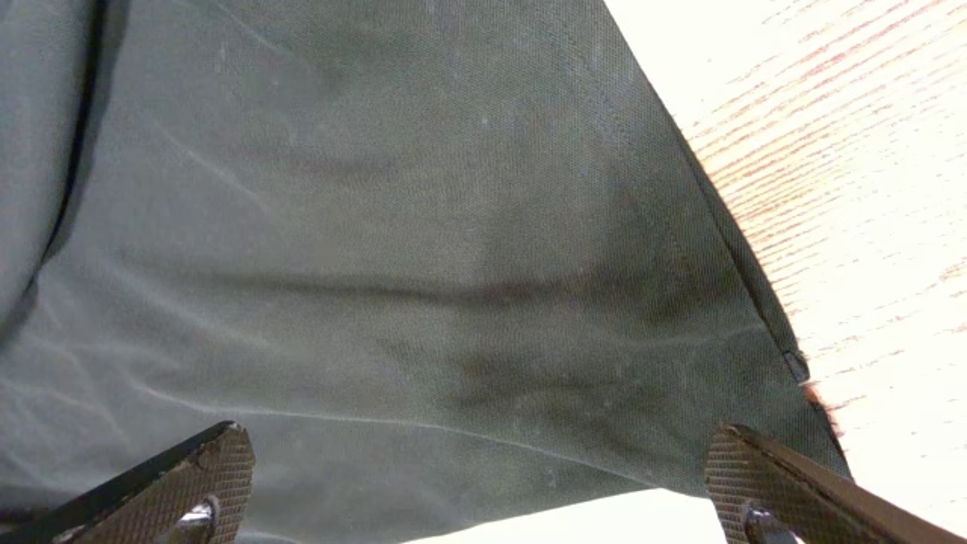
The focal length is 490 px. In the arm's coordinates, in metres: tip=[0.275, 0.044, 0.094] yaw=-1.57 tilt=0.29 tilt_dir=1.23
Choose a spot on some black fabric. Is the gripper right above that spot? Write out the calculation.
Black fabric: at (423, 227)
Spot straight below the gripper: (554, 275)
Error right in the image ≈ -0.054 m
Error up in the image ≈ 0.015 m
Image right, in the arm's axes = (cos(yaw), sin(yaw)) = (cos(-1.57), sin(-1.57)) = (0.001, -1.000)
Image up, in the arm's axes = (-sin(yaw), cos(yaw)) = (1.000, 0.001)
Move = error right × image right + error up × image up = -0.054 × (0.001, -1.000) + 0.015 × (1.000, 0.001) = (0.015, 0.054) m
New position = tip + move = (0.275, 0.044) + (0.015, 0.054) = (0.290, 0.098) m
Length of the move = √(0.015² + 0.054²) = 0.056 m
Lined up (within 0.02 m)? 0.056 ≥ 0.02, so no
